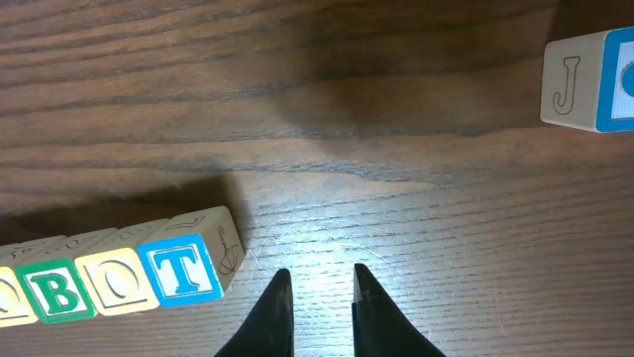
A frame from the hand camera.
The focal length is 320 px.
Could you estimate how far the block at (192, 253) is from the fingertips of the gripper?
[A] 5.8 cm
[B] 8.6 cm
[A] 5.8 cm

